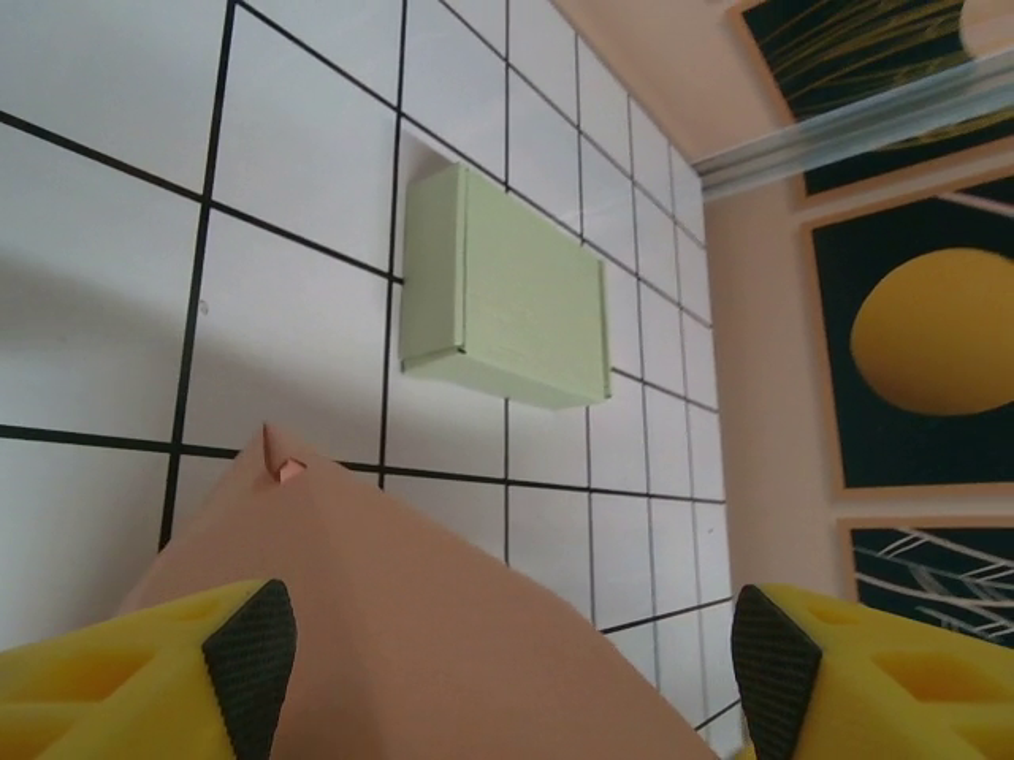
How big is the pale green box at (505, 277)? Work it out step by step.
True span ≈ 11.6 cm
Edges: (505, 192), (505, 396)
Span in pixels = 396 − 192 = 204 px
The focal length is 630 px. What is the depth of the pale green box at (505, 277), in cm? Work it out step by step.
Distance = focal length × true span ÷ span in pixels = 630 × 11.6 ÷ 204 = 35.8 cm
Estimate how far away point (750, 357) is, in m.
0.75
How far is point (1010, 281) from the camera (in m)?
0.62
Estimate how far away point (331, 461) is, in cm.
28.2
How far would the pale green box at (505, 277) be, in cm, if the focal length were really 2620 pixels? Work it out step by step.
Distance = focal length × true span ÷ span in pixels = 2620 × 11.6 ÷ 204 = 149.0 cm
